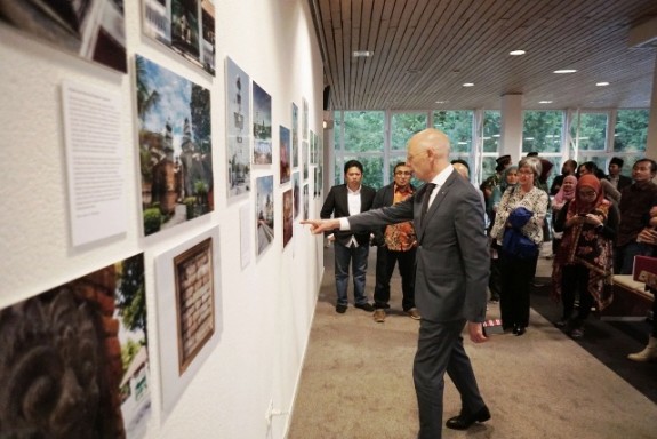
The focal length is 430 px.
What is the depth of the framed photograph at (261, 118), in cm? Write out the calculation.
Opposite edges: (260, 86), (262, 165)
True span ≈ 30.7 cm
Span in the image = sqrt((262 - 260)^2 + (165 - 86)^2) = 79 px
Distance = focal length * true span / span in the image = 430 * 30.7 / 79 = 167.1 cm
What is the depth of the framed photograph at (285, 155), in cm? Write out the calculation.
Opposite edges: (285, 127), (285, 183)
True span ≈ 29.8 cm
Span in the image = 183 - 127 = 56 px
Distance = focal length * true span / span in the image = 430 * 29.8 / 56 = 228.8 cm
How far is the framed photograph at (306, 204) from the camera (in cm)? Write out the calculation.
Opposite edges: (306, 184), (305, 219)
True span ≈ 28.8 cm
Span in the image = sqrt((306 - 305)^2 + (219 - 184)^2) = 35 px
Distance = focal length * true span / span in the image = 430 * 28.8 / 35 = 353.8 cm
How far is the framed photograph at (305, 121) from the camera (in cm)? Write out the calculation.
Opposite edges: (305, 100), (305, 140)
True span ≈ 31.7 cm
Span in the image = 140 - 100 = 40 px
Distance = focal length * true span / span in the image = 430 * 31.7 / 40 = 340.8 cm
